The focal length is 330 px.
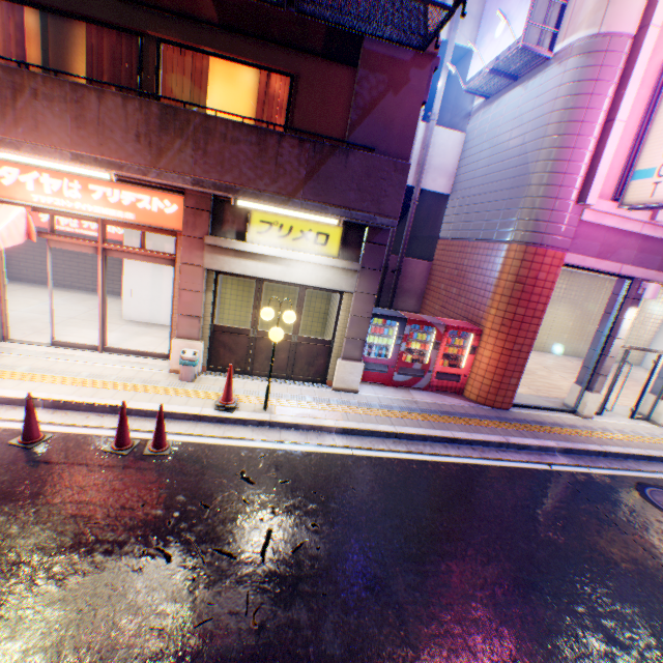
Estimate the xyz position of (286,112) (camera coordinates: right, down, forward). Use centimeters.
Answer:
(-98, -477, 722)

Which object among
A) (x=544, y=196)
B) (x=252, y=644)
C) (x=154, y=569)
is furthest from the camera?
(x=544, y=196)

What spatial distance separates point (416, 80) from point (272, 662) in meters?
8.68

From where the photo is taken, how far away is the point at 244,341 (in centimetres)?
820

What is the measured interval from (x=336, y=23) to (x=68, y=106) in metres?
4.72

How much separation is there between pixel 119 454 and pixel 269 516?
107 inches

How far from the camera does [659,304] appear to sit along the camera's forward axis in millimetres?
18031

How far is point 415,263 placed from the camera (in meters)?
13.1

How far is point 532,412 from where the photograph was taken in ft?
31.8

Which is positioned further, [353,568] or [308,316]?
[308,316]

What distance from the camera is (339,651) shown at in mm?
3352

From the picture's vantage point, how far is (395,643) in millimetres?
3504

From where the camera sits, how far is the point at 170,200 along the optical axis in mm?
7016

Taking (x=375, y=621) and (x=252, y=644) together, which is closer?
(x=252, y=644)

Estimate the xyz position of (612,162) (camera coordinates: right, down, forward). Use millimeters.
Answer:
(6675, -4020, 7867)

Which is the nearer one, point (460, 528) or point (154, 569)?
point (154, 569)

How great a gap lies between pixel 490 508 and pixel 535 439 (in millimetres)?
3206

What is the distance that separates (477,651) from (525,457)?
4.97 meters

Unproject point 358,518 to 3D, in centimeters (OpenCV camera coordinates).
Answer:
(42, 283, 502)

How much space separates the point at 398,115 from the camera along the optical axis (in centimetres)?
632

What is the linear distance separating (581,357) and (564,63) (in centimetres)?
1558

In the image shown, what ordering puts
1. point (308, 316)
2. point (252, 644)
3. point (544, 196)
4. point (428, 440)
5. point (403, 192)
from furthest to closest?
1. point (308, 316)
2. point (544, 196)
3. point (428, 440)
4. point (403, 192)
5. point (252, 644)

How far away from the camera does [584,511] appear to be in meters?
6.16
